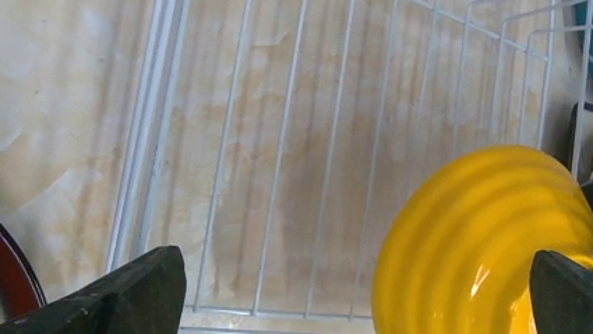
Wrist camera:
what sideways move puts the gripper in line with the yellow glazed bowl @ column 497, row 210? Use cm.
Just about 5.9 centimetres right.
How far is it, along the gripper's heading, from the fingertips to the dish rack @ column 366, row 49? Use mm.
Estimated 224 millimetres.
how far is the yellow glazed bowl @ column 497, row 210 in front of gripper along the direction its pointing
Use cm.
7.2 centimetres in the pointing direction.
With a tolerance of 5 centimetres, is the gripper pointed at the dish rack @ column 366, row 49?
no
